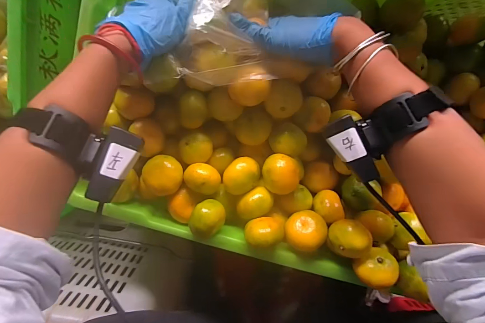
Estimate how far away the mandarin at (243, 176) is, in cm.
39.1
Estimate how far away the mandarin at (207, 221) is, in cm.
36.3
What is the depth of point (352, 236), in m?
0.333
